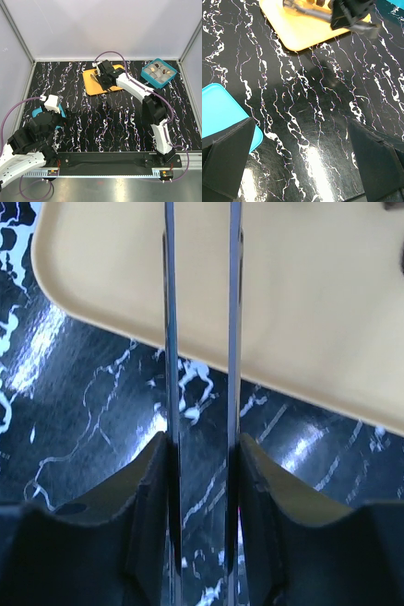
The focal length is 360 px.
Which side of the fingers is the orange tray at (296, 315) on, and how far over?
(1) left 58mm
(2) right 58mm
2
The orange tray at (296, 315) — how far ahead of the fingertips along the approach axis?
(1) 101mm
(2) 446mm
(3) 48mm
(4) 212mm
1
